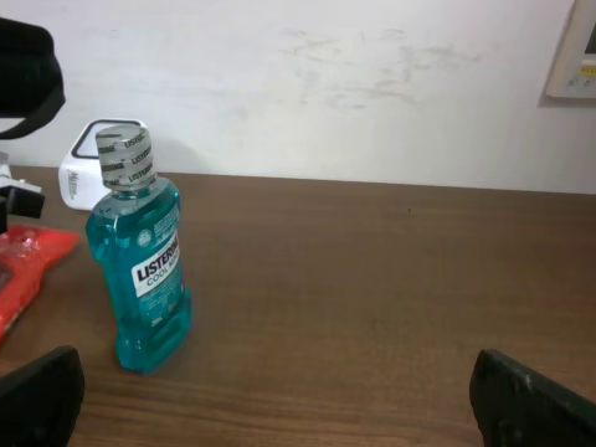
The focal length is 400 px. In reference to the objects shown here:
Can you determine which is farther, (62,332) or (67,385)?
(62,332)

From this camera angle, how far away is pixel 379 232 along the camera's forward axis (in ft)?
1.639

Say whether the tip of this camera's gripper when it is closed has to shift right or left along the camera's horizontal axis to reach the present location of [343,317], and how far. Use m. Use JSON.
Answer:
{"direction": "right", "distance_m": 0.046}

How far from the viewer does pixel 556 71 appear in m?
0.550

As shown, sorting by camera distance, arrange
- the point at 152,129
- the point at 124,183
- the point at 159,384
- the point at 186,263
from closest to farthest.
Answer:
the point at 124,183 → the point at 159,384 → the point at 186,263 → the point at 152,129

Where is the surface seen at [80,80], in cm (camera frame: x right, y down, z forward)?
(-32.1, -21.2, 57.2)

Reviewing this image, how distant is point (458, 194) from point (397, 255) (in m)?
0.216

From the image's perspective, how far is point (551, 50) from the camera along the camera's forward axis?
542mm

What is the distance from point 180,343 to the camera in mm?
321

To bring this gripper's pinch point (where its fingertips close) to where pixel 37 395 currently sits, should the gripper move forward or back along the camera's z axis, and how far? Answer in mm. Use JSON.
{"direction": "back", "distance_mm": 20}

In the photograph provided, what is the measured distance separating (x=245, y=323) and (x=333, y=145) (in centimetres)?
35.1

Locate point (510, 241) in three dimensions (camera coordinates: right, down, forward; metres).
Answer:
(0.256, 0.022, 0.500)

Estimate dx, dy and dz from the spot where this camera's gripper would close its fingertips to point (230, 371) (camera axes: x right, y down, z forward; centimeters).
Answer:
(-4.5, 7.7, 20.6)

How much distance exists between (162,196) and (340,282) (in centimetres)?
21.2

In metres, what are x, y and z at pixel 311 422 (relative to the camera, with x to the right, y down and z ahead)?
(0.008, 0.133, 0.270)

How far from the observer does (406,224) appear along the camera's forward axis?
0.523m

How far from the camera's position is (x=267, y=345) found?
0.327 metres

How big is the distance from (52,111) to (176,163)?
333mm

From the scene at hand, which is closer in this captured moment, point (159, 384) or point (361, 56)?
point (159, 384)

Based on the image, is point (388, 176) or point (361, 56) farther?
point (388, 176)

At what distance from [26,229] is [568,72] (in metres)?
0.681

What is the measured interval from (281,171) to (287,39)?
0.635 feet

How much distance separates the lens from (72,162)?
488 millimetres

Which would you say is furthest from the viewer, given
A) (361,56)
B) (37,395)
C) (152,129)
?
(152,129)

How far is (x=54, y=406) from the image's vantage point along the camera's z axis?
0.081 metres

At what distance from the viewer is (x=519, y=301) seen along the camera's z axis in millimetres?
398

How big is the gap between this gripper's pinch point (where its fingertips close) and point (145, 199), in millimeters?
187
